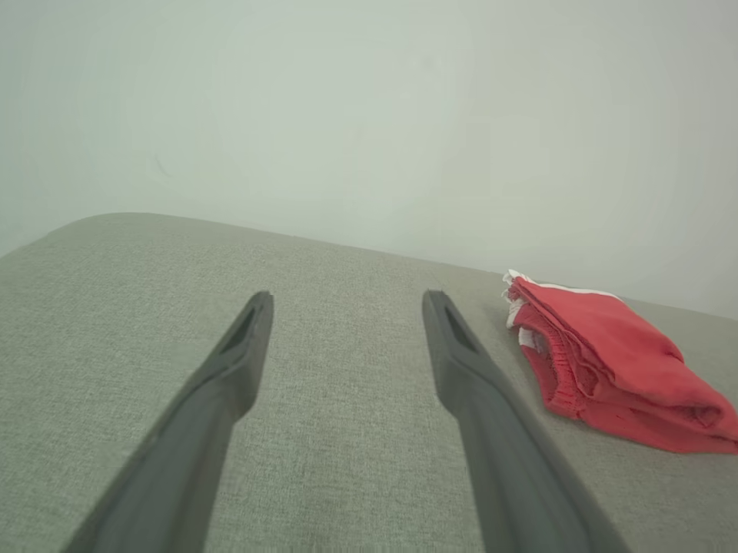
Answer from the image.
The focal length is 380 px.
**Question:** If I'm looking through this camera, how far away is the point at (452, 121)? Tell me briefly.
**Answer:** About 61.2cm from the camera.

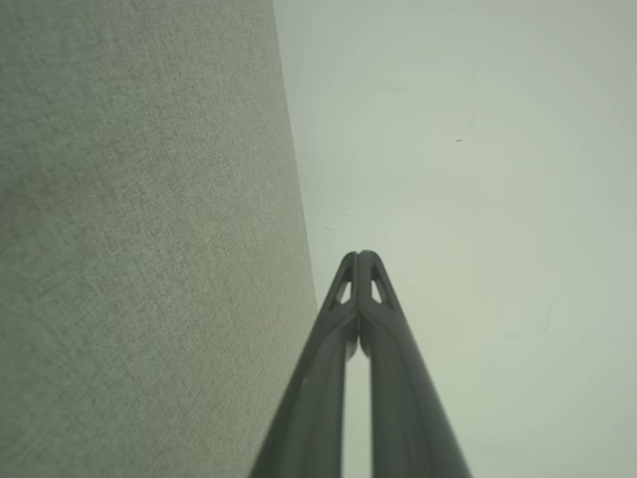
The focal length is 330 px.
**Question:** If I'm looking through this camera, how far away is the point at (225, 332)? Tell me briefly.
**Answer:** About 25.8cm from the camera.

